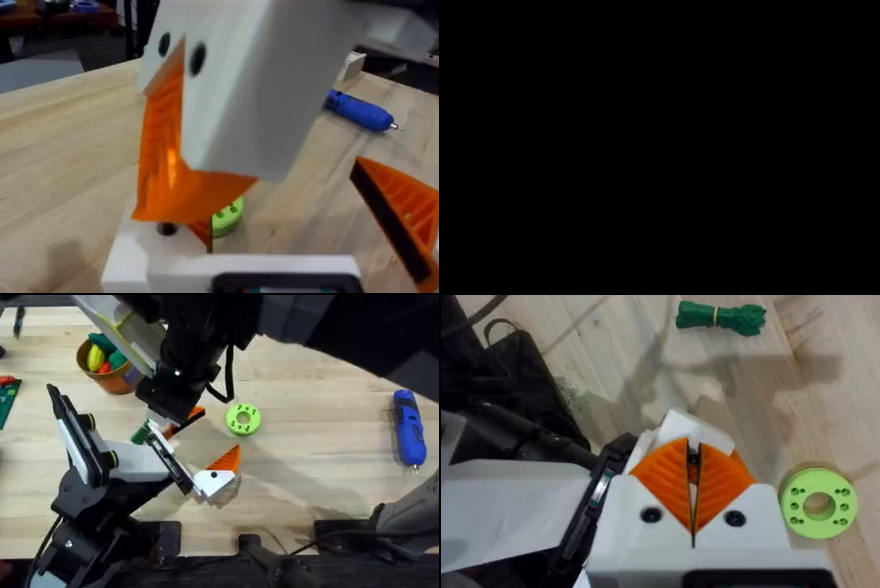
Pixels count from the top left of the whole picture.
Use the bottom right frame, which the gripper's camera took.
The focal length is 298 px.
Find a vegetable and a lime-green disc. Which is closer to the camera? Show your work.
Vegetable: at (719, 315), depth ≈ 32.0 cm
Lime-green disc: at (818, 502), depth ≈ 36.4 cm
Comparison: 32.0 < 36.4
Closer: vegetable
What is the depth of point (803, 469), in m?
0.357
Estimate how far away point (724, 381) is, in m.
0.355
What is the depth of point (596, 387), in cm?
38.1
